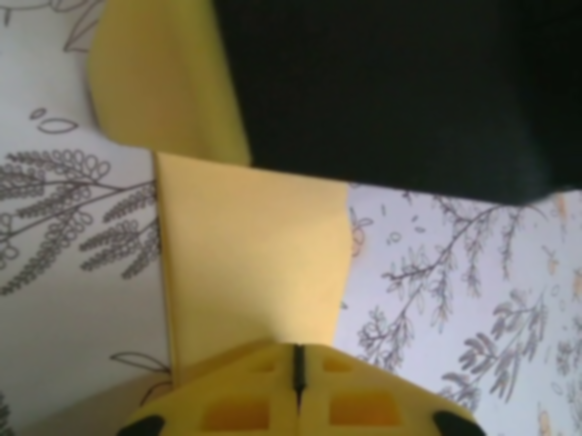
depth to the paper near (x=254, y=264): 9.2 centimeters.
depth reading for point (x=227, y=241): 8.9 centimeters.
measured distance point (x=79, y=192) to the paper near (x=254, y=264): 3.7 centimeters.
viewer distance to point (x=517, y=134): 4.2 centimeters.
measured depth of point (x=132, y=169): 8.2 centimeters.
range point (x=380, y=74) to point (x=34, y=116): 6.0 centimeters.
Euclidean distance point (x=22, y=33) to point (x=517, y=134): 7.8 centimeters.
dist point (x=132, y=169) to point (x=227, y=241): 2.3 centimeters.
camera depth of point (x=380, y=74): 4.4 centimeters.
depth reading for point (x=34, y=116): 7.2 centimeters.
